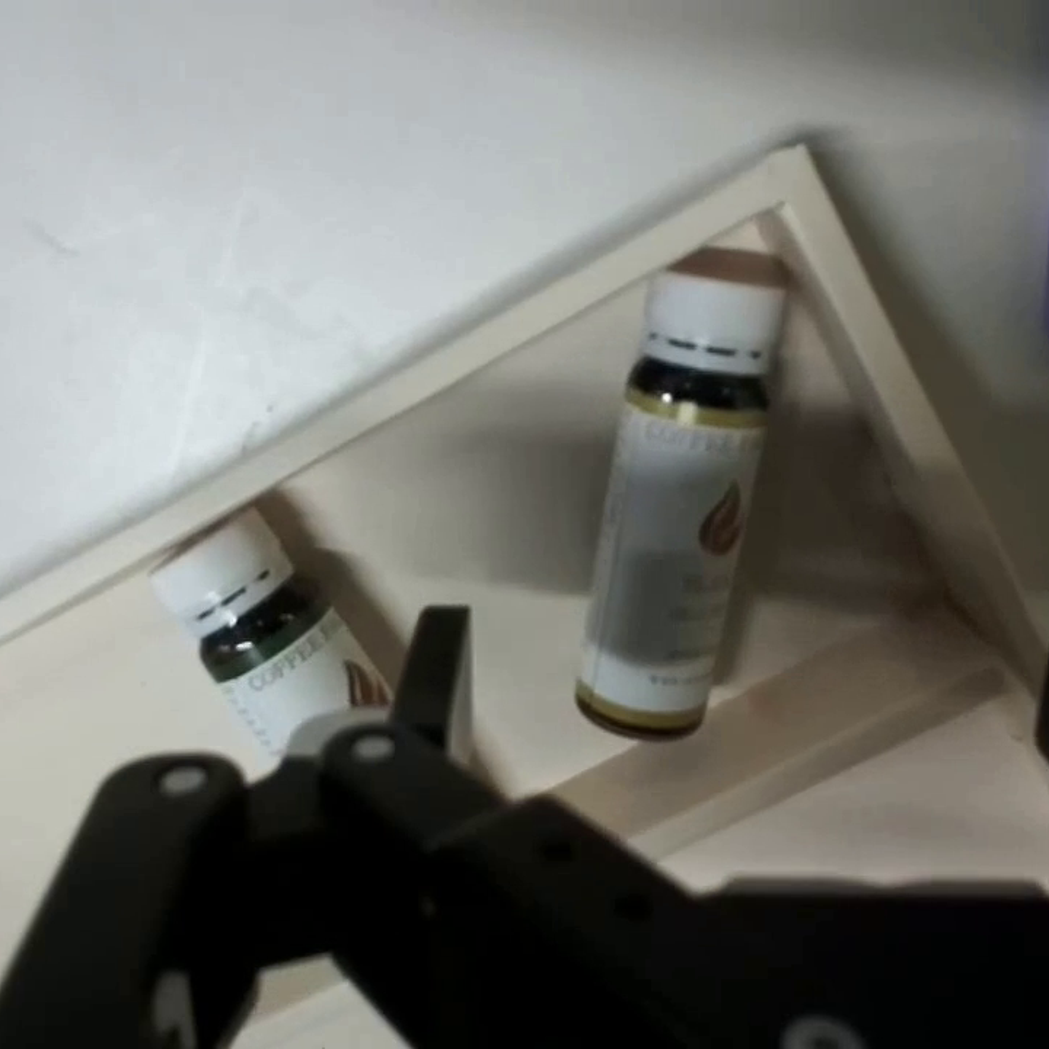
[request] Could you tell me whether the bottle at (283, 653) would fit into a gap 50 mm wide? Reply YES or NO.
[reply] YES
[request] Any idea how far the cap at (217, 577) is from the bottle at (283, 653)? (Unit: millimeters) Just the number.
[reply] 17
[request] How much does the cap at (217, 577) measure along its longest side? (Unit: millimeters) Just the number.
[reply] 22
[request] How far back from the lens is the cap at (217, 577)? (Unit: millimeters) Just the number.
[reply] 183
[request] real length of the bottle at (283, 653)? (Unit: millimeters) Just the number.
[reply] 37
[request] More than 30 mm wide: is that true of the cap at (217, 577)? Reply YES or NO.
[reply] NO
